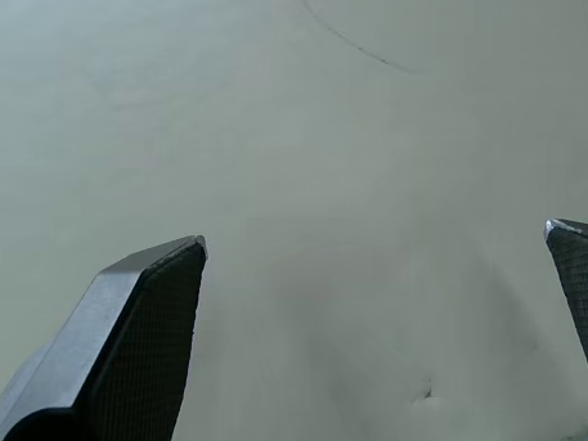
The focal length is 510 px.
Question: How much larger is the depth of pixel x=427, y=185 than that of pixel x=578, y=262? Give it in millimetres. A rough figure will do. Digits only.
Answer: 49

Question: How far off is pixel x=201, y=89 from whoever took this picture? Give it in millimetres. A rough figure will do. Digits only.
Answer: 159

Question: For this image, is the camera closer to pixel x=211, y=139 or not, when compared with pixel x=423, y=361? Reply YES or NO.
Answer: NO

Question: Camera-to-pixel x=413, y=84 range? Give it in millimetres. A rough figure will do. Digits only.
Answer: 152

Question: What's the camera depth reading for pixel x=385, y=351? Give it in millimetres. A rough figure will do. Digits only.
Answer: 118

Question: Can you estimate how far pixel x=211, y=139 is from pixel x=423, y=361? Give it in millimetres. A rough figure will do. Digits only.
Answer: 84

